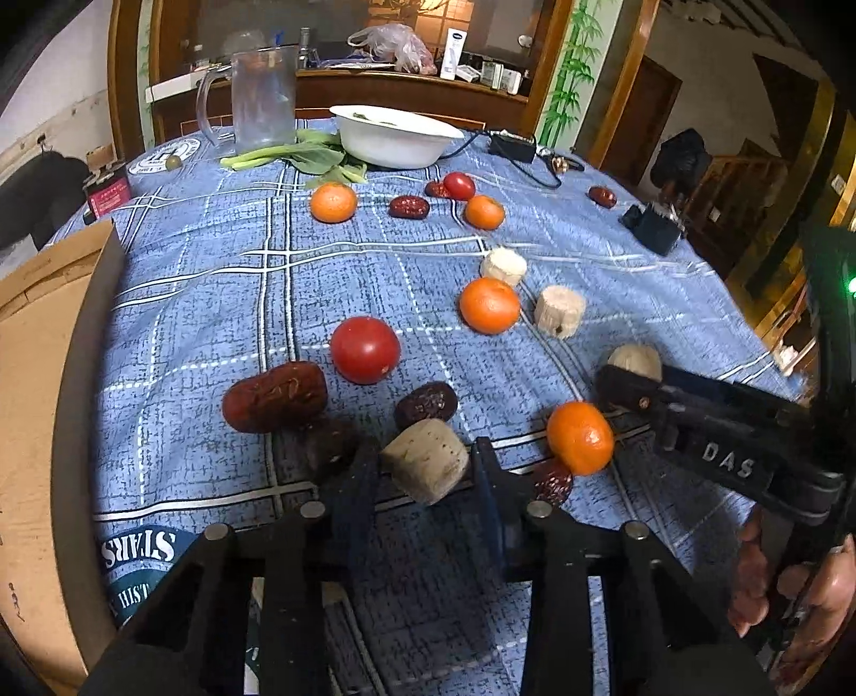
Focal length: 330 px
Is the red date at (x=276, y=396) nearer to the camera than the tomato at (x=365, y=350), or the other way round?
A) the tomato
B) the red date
B) the red date
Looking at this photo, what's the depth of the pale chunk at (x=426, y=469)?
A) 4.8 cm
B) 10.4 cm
B) 10.4 cm
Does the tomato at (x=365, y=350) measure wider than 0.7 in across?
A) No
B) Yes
B) Yes
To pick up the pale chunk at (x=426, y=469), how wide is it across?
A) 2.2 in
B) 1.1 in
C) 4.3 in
B) 1.1 in
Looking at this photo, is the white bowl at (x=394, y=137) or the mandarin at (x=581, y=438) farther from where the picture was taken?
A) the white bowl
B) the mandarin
A) the white bowl
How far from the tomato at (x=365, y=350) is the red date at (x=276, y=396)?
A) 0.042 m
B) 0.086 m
A) 0.042 m
